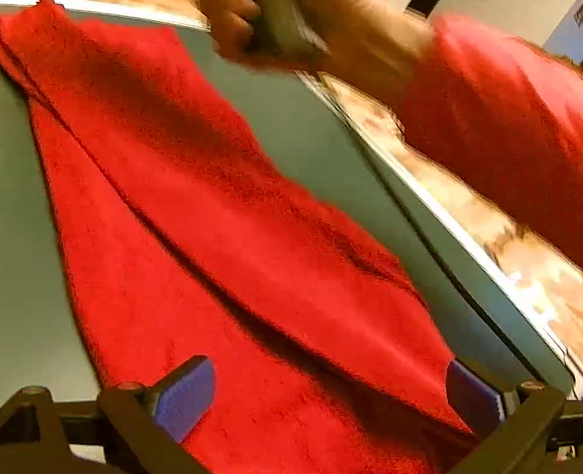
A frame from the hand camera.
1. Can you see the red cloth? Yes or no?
Yes
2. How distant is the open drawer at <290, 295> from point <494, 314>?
I don't see the open drawer anywhere in the frame.
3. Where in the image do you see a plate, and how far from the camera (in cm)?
This image doesn't seem to have a plate in it.
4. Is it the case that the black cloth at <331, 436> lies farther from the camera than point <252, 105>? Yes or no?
I don't see the black cloth anywhere in the frame.
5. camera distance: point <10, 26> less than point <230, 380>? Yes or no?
No
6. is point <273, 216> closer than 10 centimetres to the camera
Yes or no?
No
